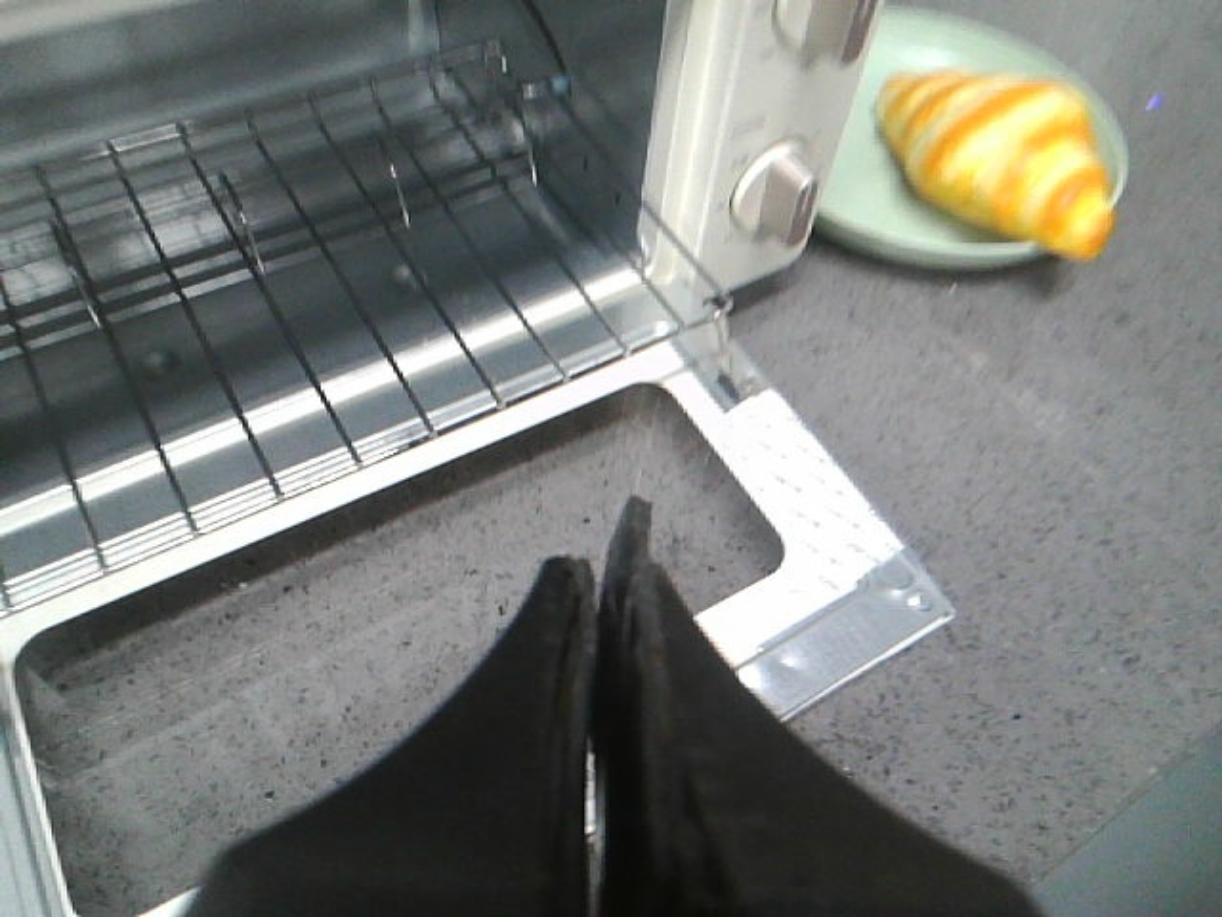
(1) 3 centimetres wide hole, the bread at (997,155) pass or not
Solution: no
